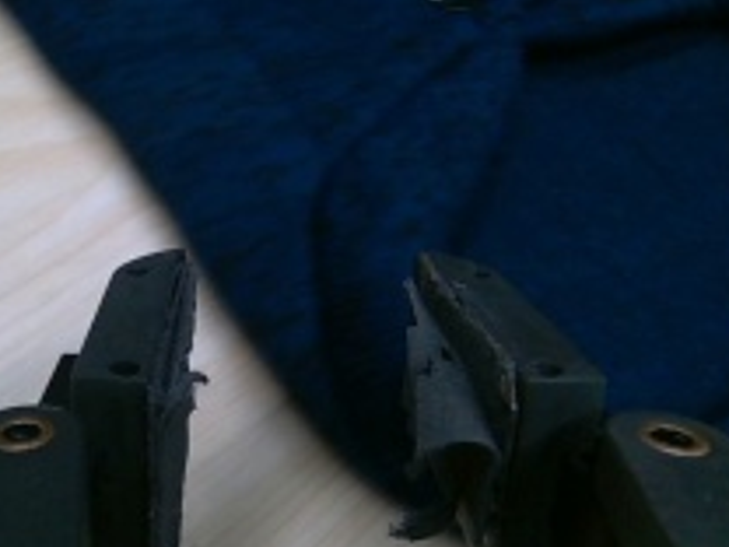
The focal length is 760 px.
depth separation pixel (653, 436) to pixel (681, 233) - 115 mm
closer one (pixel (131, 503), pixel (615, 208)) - Pixel (131, 503)
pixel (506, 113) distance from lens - 180 mm
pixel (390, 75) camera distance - 175 mm
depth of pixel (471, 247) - 168 mm
